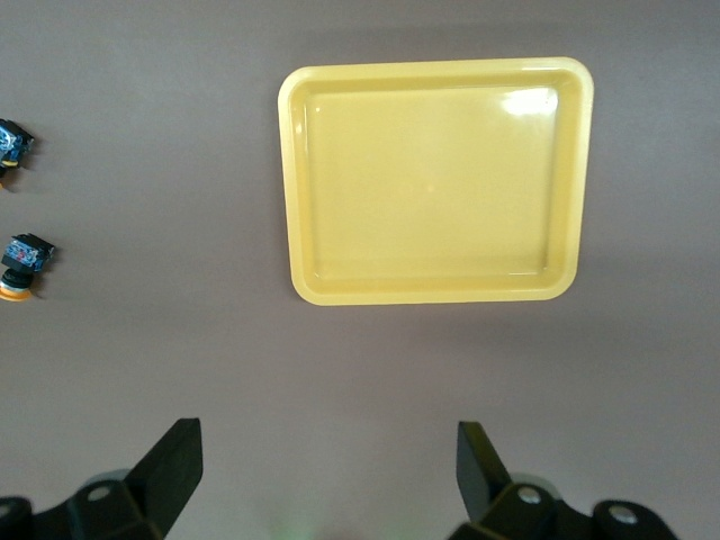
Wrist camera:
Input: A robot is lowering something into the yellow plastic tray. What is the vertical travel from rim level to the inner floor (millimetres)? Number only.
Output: 24
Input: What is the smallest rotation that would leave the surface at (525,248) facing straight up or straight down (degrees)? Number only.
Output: 1
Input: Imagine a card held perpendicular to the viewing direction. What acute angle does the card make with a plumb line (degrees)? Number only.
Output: 75
